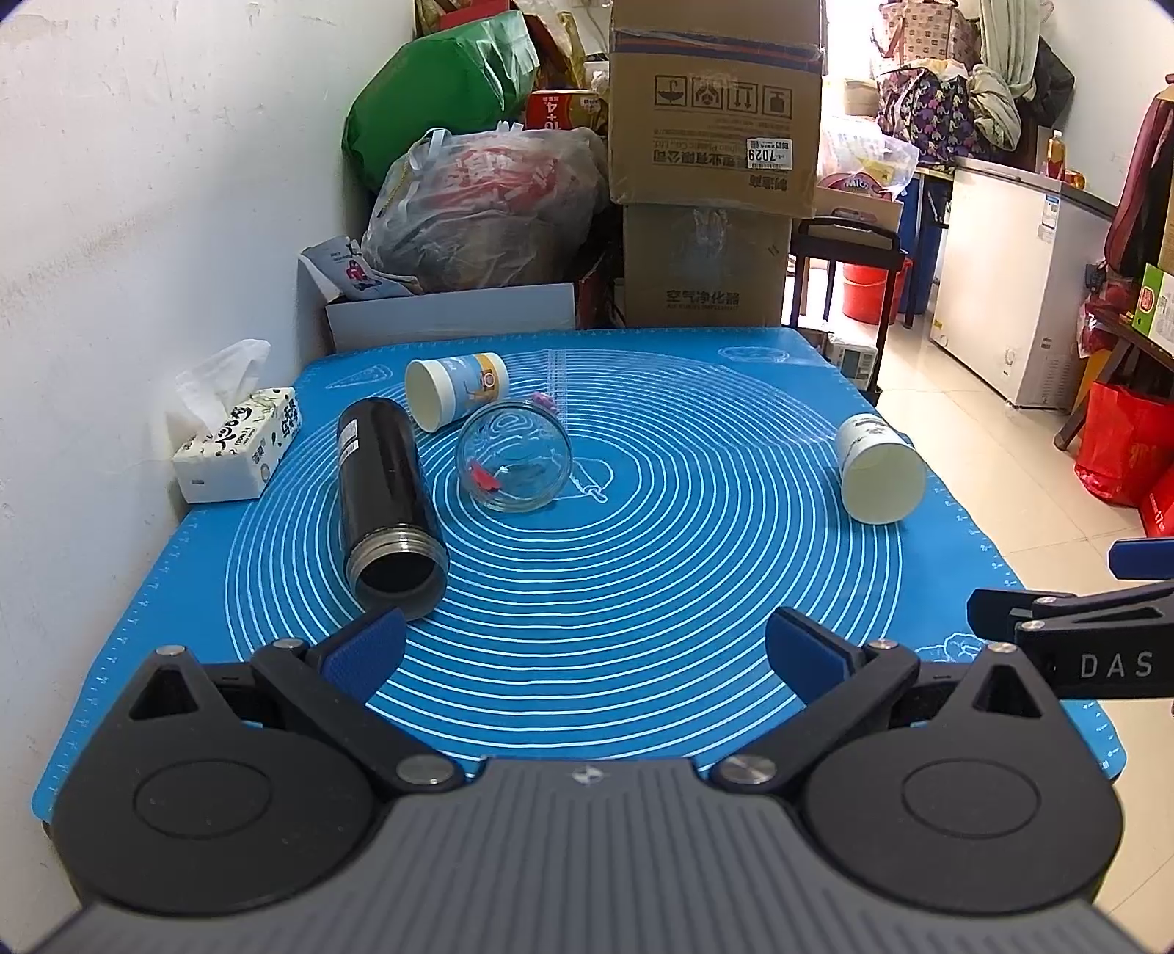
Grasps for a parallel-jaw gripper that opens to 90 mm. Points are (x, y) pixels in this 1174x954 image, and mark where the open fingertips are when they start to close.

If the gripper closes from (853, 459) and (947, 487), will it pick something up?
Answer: No

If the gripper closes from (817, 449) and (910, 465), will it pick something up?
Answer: Yes

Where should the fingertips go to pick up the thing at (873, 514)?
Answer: [[833, 463], [930, 482]]

